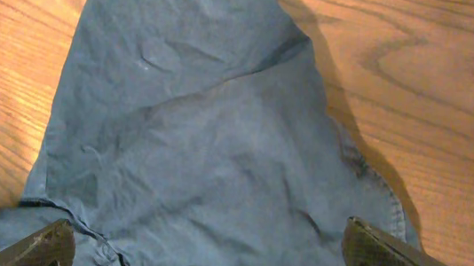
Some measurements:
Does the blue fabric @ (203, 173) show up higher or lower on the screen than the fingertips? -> Higher.
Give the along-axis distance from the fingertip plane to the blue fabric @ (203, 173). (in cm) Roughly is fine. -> Roughly 16 cm.
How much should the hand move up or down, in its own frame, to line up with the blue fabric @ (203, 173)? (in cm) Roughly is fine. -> 7 cm down.
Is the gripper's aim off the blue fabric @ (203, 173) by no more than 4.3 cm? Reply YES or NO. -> NO.
